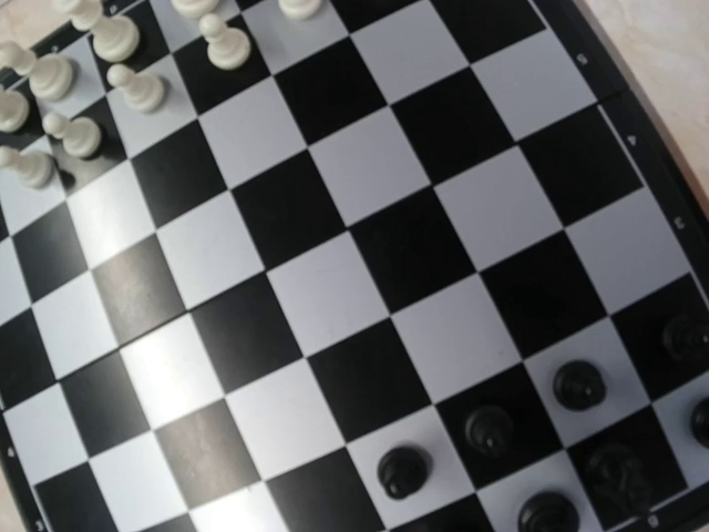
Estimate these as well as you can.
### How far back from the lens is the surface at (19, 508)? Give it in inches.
7.9 inches

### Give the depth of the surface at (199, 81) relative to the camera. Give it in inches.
8.0 inches

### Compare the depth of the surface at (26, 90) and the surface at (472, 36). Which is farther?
the surface at (26, 90)

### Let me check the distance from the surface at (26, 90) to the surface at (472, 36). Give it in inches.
7.3 inches

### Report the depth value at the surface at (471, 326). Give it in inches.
7.0 inches

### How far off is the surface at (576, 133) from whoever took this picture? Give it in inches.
7.0 inches

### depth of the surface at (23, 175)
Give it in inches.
8.0 inches

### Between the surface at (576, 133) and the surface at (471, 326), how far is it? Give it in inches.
2.9 inches

